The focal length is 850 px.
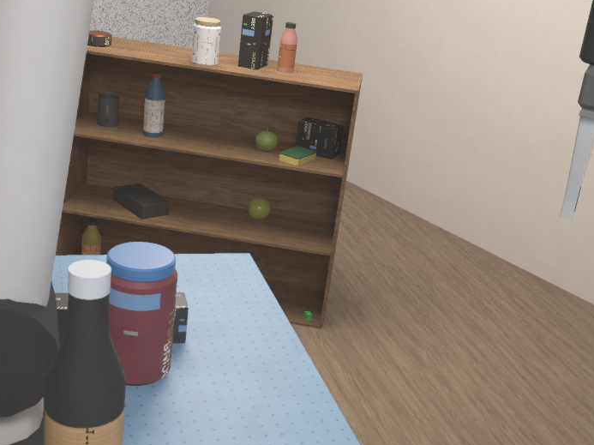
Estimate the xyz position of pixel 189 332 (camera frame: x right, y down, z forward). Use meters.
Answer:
(-0.128, 0.130, 0.998)

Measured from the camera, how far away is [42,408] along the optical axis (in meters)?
0.752

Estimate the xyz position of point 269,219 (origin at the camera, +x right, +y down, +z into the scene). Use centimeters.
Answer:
(-9.1, -0.9, 281.3)

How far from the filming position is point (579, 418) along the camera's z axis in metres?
2.416

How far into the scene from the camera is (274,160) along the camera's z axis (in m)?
2.569

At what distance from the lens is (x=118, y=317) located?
2.780 ft

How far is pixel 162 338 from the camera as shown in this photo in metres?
0.869

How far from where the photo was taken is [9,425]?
710 millimetres

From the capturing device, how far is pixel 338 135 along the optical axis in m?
2.647

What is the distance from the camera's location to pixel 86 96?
2.765 metres

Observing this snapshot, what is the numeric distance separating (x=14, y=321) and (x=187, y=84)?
215.9 cm

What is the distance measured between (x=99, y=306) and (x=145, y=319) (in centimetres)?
24.6

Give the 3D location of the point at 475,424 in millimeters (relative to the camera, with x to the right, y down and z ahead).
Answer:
(489, 555, 2321)

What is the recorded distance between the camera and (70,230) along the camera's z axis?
2823 mm
